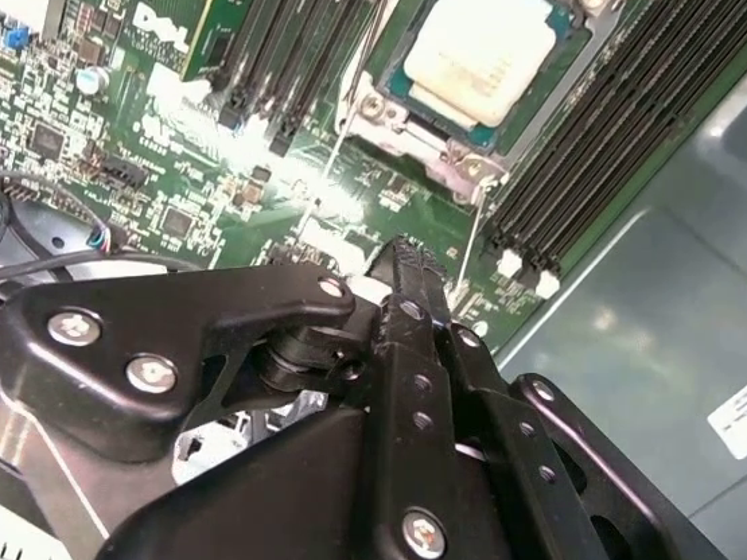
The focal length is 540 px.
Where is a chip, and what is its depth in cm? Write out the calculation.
Position in the image: (46, 140)
Edges: (31, 136), (62, 148)
Size in pixels = √((62 − 31)² + (148 − 136)²) = 33 px
Real size ≈ 1.3 cm
Distance = focal length × real size / size in pixels = 540 × 1.3 / 33 = 21.3 cm
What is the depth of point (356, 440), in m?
0.080
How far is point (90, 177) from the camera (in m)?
0.222
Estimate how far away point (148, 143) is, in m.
0.214
